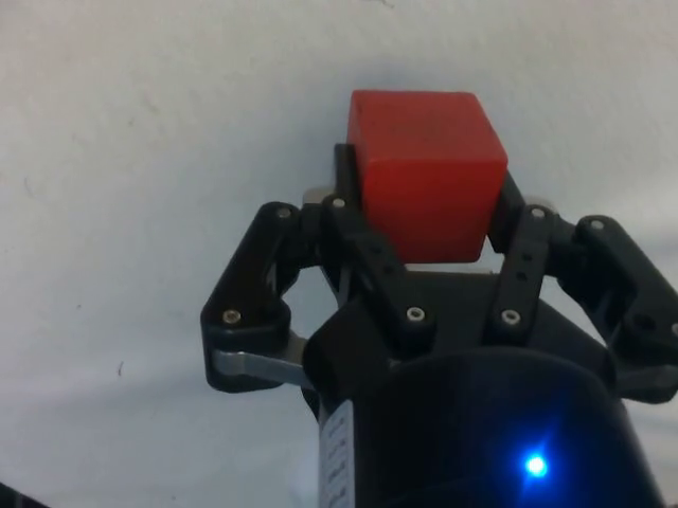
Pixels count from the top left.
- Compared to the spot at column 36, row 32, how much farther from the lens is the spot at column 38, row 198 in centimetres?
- The extra depth of the spot at column 38, row 198 over the spot at column 36, row 32 is 7.1 centimetres.
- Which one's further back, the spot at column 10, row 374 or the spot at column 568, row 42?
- Of the pair the spot at column 10, row 374 and the spot at column 568, row 42, the one farther out is the spot at column 10, row 374.
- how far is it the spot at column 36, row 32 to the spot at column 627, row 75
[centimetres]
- Straight-line distance, the spot at column 36, row 32 to the spot at column 627, row 75: 30.1 centimetres.
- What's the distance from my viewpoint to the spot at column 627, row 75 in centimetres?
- The distance from the camera to the spot at column 627, row 75 is 34.2 centimetres.
